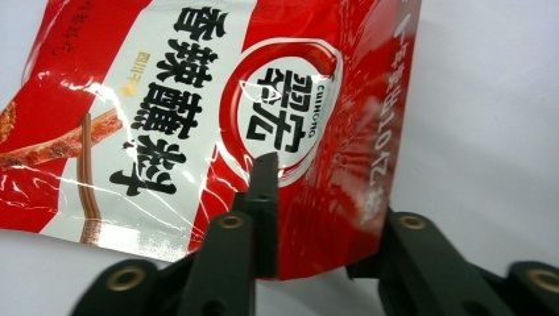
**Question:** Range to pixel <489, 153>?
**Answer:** approx. 12.0 centimeters

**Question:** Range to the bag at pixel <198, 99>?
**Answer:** approx. 13.7 centimeters

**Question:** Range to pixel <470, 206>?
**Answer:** approx. 11.1 centimeters

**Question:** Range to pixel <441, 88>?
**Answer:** approx. 13.5 centimeters

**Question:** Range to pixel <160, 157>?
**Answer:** approx. 12.5 centimeters

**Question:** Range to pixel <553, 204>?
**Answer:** approx. 10.9 centimeters

